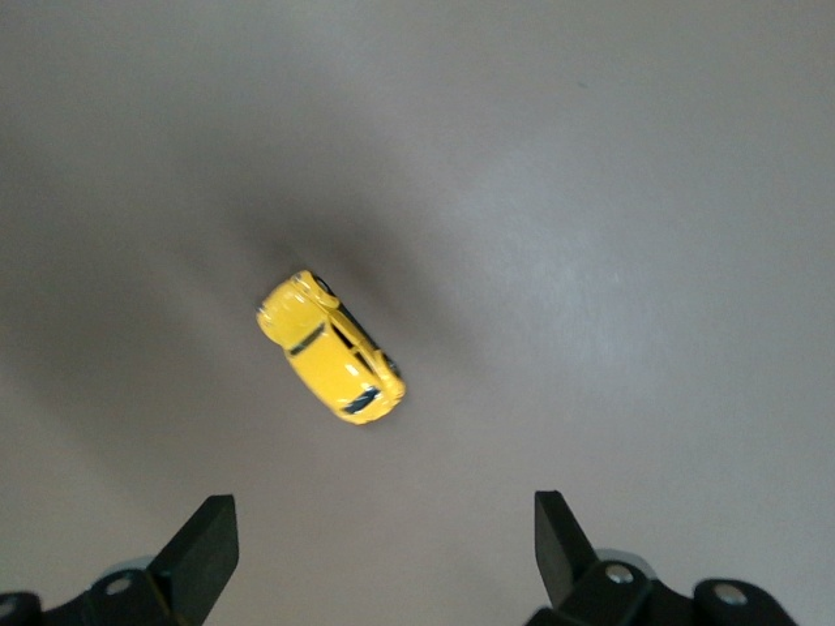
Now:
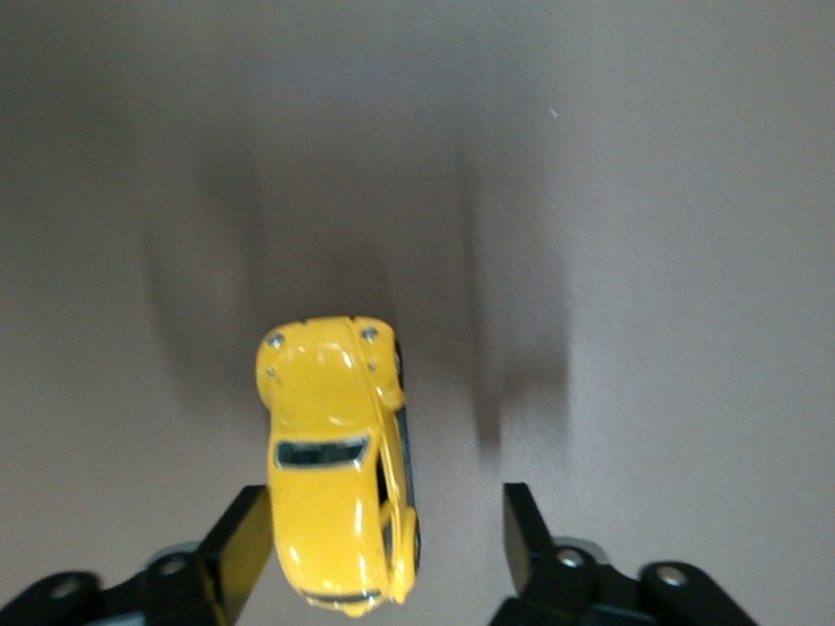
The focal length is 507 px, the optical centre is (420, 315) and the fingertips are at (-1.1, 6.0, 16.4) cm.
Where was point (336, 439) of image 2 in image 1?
[309, 332]
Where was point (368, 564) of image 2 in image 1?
[358, 372]
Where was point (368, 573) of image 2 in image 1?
[362, 379]
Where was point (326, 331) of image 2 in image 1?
[281, 291]
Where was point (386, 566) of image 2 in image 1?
[371, 373]
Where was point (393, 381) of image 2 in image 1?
[321, 292]
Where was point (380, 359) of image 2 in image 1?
[309, 285]
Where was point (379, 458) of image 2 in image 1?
[334, 327]
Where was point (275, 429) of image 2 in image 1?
[283, 344]
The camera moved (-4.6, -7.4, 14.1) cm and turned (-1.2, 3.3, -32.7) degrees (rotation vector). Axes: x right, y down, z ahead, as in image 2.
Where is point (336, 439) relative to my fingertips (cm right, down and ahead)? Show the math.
In image 1: (309, 332)
Lens distortion: small
With the camera's turn undone = (309, 332) rotated by (1.2, -3.3, 32.7) degrees = (291, 250)
Disparity in y = 250 − 439 = -189 px
Pixels from centre = 250 − 315 = -65 px
Depth = (focal length × move down − pixels from centre × move ahead) / disparity = (507 × (-7.4) − (-65) × 14.1) / (-189) = (-3751.8 − (-916.5)) / (-189) = -2835.3 / (-189) = 15.0 cm
Right of the camera = (x − centre x) × depth / focal length = (336 − 420) × 15.0 / 507 = -2.5 cm
Down from the camera = (y − centre y) × depth / focal length = (439 − 315) × 15.0 / 507 = 3.7 cm
From the fingertips = (right, down, depth) − fingertips = (-2.5, 3.7, 15.0) − (-1.1, 6.0, 16.4) = (-1.4, -2.3, -1.4) cm
Is that point where the fingertips would close? no
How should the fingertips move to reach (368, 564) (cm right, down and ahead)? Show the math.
In image 1: (358, 372)
Lens distortion: small
With the camera's turn undone = (358, 372) rotated by (1.2, -3.3, 32.7) degrees = (311, 311)
Disparity in y = 311 − 564 = -253 px
Pixels from centre = 311 − 315 = -4 px
Depth = (focal length × move down − pixels from centre × move ahead) / disparity = (507 × (-7.4) − (-4) × 14.1) / (-253) = (-3751.8 − (-56.4)) / (-253) = -3695.4 / (-253) = 14.6 cm
Right of the camera = (x − centre x) × depth / focal length = (368 − 420) × 14.6 / 507 = -1.5 cm
Down from the camera = (y − centre y) × depth / focal length = (564 − 315) × 14.6 / 507 = 7.2 cm
From the fingertips = (right, down, depth) − fingertips = (-1.5, 7.2, 14.6) − (-1.1, 6.0, 16.4) = (-0.4, 1.2, -1.8) cm
Is that point where the fingertips would close? maybe
